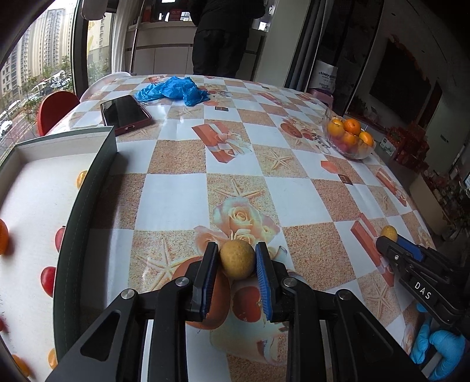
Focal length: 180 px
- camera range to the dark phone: 23.2 cm.
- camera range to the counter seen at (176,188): 16.4 cm.
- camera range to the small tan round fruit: 10.2 cm.
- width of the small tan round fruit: 2.0 cm.
